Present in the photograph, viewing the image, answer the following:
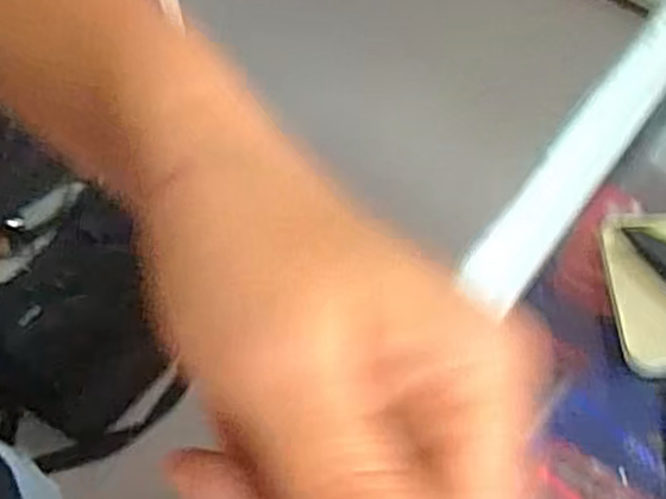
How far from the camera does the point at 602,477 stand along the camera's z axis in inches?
16.83

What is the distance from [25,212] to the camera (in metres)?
1.330

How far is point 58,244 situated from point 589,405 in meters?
1.049

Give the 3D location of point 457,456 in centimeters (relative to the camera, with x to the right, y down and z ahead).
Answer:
(1.9, 3.1, 11.9)

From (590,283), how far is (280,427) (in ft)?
1.477

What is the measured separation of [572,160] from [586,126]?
0.027 metres

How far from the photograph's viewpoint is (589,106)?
1.536ft

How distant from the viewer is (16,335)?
133.7 centimetres

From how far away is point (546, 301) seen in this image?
0.540 metres

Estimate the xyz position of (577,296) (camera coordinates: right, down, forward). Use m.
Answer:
(0.173, 0.033, 0.533)

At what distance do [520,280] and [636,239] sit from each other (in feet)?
0.232

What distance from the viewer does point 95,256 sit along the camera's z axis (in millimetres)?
1359

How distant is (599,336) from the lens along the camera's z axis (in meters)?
0.518

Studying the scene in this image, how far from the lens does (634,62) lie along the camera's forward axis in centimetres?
48.9

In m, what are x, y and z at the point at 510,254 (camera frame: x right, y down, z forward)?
(0.106, 0.003, 0.451)

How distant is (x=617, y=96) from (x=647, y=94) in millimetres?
22

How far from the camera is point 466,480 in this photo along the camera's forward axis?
118 mm
